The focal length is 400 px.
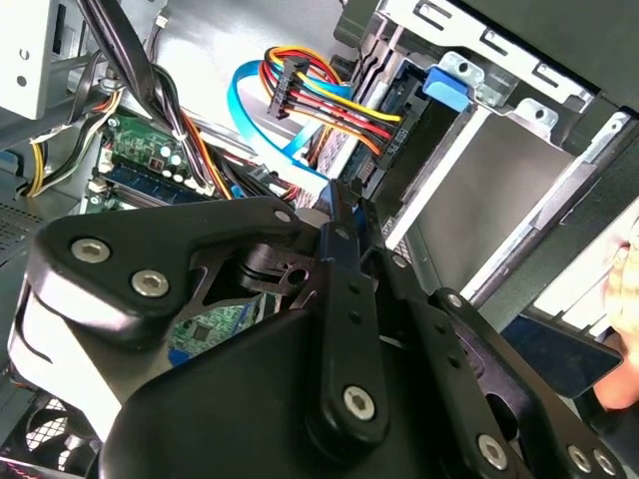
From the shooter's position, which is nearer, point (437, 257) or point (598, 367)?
point (437, 257)

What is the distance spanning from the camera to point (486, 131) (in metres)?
0.27

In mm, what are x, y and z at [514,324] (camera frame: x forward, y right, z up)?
(398, 199, -89)

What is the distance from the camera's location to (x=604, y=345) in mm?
424

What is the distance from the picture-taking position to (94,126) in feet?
0.96

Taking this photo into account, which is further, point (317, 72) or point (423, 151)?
point (317, 72)

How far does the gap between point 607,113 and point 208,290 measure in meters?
0.15

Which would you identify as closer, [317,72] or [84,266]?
[84,266]

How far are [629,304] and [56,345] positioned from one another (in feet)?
1.46

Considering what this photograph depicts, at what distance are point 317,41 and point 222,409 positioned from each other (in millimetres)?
279

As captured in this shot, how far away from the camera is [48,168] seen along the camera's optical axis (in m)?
0.32

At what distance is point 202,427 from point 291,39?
0.28m

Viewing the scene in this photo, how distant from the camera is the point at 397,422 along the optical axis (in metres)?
0.07

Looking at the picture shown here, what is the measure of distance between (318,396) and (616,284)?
0.42 metres

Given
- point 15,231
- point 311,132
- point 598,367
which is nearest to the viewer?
point 311,132

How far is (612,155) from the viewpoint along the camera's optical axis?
5.70 inches

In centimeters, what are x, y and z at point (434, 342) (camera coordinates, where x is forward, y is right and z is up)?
(8.8, 2.6, -2.4)

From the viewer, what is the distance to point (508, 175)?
0.22m

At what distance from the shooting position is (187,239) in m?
0.09

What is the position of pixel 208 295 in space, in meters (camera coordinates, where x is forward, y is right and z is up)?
(0.100, -0.028, -0.015)

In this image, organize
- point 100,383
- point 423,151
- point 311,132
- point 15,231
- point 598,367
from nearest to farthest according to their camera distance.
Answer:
point 100,383 < point 423,151 < point 311,132 < point 15,231 < point 598,367

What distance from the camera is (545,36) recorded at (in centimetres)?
12.4

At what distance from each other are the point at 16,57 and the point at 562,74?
190mm
